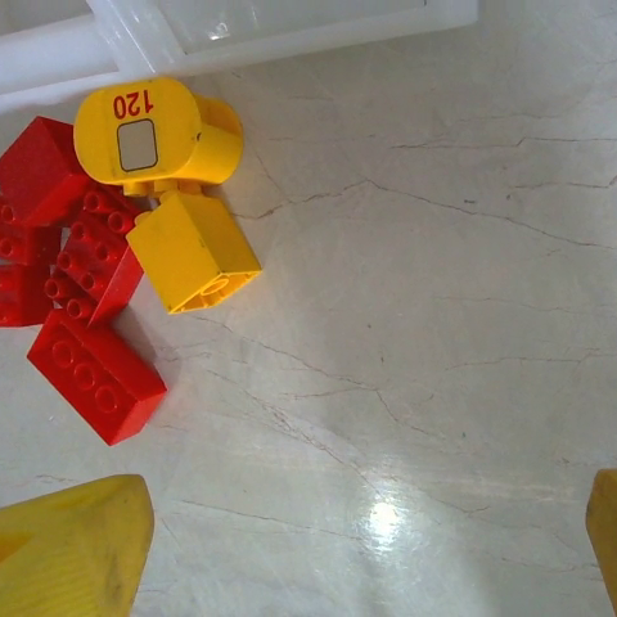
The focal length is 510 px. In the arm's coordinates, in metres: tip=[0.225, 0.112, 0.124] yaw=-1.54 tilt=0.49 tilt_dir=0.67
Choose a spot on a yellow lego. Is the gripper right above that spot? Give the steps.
Yellow lego: pixel (190, 247)
Where the gripper would land: (453, 377)
Offset right in the picture: about -0.098 m
Offset up in the picture: about 0.053 m
Picture right, in the arm's axes = (cos(yaw), sin(yaw)) = (cos(-1.54), sin(-1.54)) = (0.031, -1.000)
Picture up, in the arm's axes = (-sin(yaw), cos(yaw)) = (1.000, 0.031)
Move = offset right * picture right + offset up * picture up = -0.098 * (0.031, -1.000) + 0.053 * (1.000, 0.031) = (0.050, 0.100) m
Goal = tip + move = (0.225, 0.112) + (0.050, 0.100) = (0.275, 0.212) m
Distance to move = sqrt(0.050^2 + 0.100^2) = 0.112 m
Lined up (within 0.02 m)? 0.112 >= 0.02, so no
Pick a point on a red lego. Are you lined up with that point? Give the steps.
Red lego: pixel (111, 386)
Where the gripper would land: (453, 377)
Offset right in the picture: about -0.155 m
Offset up in the picture: about -0.009 m
Picture right, in the arm's axes = (cos(yaw), sin(yaw)) = (cos(-1.54), sin(-1.54)) = (0.031, -1.000)
Picture up, in the arm's axes = (-sin(yaw), cos(yaw)) = (1.000, 0.031)
Move = offset right * picture right + offset up * picture up = -0.155 * (0.031, -1.000) + (-0.009) * (1.000, 0.031) = (-0.014, 0.155) m
Goal = tip + move = (0.225, 0.112) + (-0.014, 0.155) = (0.211, 0.267) m
Distance to move = sqrt((-0.014)^2 + 0.155^2) = 0.156 m
Lined up (within 0.02 m)? 0.156 >= 0.02, so no
